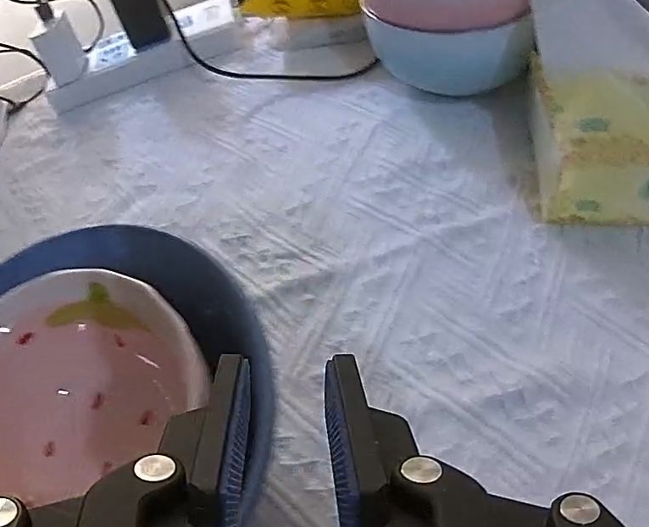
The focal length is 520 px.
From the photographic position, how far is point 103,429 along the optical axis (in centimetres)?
19.0

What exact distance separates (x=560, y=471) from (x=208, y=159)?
282 mm

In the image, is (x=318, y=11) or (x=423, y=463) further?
(x=318, y=11)

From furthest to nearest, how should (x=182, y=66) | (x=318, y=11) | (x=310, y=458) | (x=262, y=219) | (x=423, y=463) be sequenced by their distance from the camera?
1. (x=182, y=66)
2. (x=318, y=11)
3. (x=262, y=219)
4. (x=310, y=458)
5. (x=423, y=463)

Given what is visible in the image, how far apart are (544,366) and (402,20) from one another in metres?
0.20

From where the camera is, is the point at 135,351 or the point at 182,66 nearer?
the point at 135,351

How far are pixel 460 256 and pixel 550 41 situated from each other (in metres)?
0.12

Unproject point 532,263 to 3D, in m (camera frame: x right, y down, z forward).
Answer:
(0.104, 0.001, 0.247)

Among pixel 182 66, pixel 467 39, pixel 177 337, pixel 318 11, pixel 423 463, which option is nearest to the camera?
pixel 423 463

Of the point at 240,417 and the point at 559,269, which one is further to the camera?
the point at 559,269

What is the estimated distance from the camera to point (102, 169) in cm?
36.0

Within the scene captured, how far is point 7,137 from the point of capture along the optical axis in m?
0.42

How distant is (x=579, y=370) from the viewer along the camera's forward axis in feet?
0.69

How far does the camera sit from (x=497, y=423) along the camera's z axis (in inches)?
8.12

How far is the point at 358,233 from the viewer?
28.1 cm

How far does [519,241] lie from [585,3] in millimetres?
132

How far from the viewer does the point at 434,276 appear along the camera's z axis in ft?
0.84

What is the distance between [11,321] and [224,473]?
153 mm

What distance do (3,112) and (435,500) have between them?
0.53 metres

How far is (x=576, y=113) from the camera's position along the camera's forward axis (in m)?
0.22

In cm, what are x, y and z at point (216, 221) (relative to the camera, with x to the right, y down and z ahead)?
(-6.4, -2.5, 30.7)

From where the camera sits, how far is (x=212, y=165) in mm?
338

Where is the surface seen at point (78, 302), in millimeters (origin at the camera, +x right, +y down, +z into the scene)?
(-98, 16, 191)
